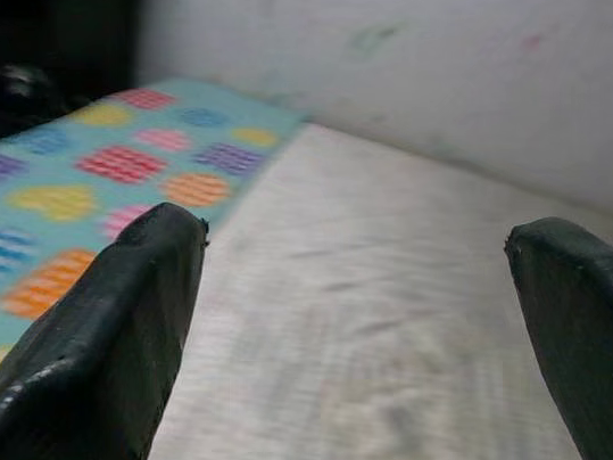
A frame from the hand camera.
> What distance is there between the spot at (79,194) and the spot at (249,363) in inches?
16.4 inches.
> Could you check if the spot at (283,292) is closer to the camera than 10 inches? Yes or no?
No.
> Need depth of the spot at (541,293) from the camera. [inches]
3.5 inches.
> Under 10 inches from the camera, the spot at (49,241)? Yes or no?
No.
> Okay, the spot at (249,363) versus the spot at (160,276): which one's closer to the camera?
The spot at (160,276).
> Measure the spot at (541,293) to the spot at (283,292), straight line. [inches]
22.8 inches.
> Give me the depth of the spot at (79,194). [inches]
29.3 inches.
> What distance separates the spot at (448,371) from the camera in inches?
23.6 inches.
